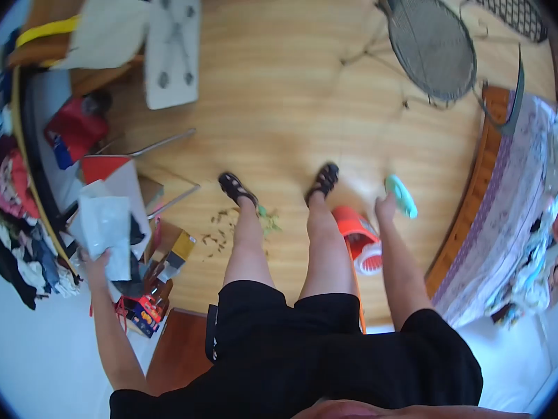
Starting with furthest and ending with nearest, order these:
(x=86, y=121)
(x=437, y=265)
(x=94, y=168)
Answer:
(x=437, y=265)
(x=86, y=121)
(x=94, y=168)

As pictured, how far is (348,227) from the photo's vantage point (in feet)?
3.464

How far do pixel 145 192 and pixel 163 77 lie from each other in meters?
0.819

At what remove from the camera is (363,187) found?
1.149m

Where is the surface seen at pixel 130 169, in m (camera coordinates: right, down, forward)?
(-0.550, -0.147, 0.650)

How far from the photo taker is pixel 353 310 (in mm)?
517

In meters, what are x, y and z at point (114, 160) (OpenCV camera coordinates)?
(-0.775, -0.231, 0.782)

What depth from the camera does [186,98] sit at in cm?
84.3

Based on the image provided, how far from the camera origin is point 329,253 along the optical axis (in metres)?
0.638

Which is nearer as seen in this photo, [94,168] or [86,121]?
[94,168]

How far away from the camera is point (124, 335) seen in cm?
34.0

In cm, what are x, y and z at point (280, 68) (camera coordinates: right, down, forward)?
(1.2, -67.5, 87.3)

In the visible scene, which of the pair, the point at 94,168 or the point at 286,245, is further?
the point at 286,245

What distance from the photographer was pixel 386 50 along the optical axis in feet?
1.569

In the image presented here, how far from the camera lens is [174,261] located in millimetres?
1281

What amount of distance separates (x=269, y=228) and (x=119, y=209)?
97.8cm

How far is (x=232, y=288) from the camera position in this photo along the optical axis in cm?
61.6

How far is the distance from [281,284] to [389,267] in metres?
1.259

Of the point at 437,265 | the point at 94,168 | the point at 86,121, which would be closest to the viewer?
the point at 94,168

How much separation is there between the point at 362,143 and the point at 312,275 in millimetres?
737

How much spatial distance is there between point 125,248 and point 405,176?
1333 mm

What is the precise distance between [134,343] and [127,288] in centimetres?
151.2

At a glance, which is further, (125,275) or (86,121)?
(86,121)
